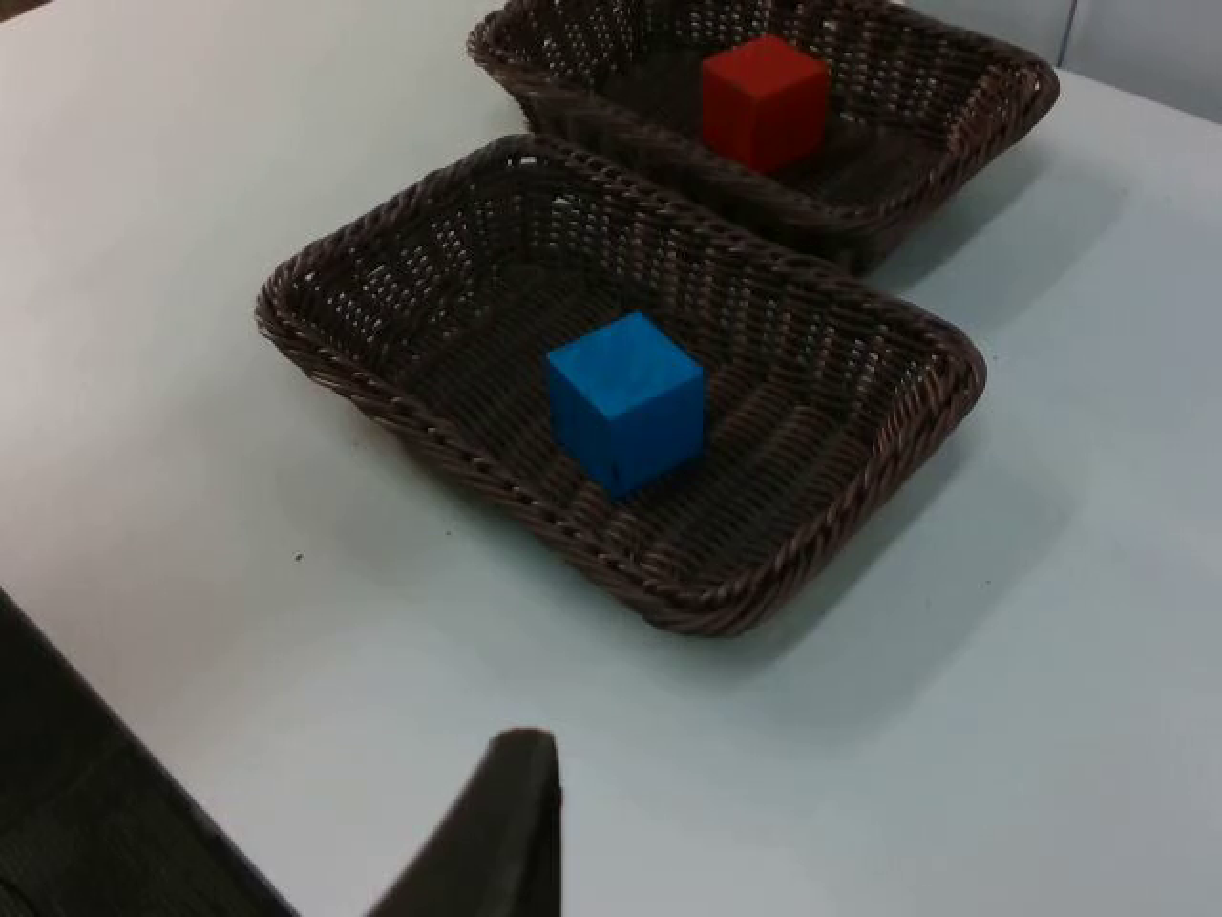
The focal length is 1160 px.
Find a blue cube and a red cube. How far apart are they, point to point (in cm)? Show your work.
Blue cube: at (625, 392), depth ≈ 47.6 cm
Red cube: at (766, 90), depth ≈ 61.5 cm
Gap across the image ≈ 18.6 cm
Depth gap = 61.5 - 47.6 = 13.9 cm
Total distance = √(gap across the image² + depth gap²) = √(18.6² + 13.9²) = 23.2 cm
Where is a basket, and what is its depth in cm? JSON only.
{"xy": [426, 310], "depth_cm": 58.7}
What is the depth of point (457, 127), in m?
0.736
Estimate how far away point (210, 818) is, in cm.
42.7
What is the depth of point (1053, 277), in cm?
61.1
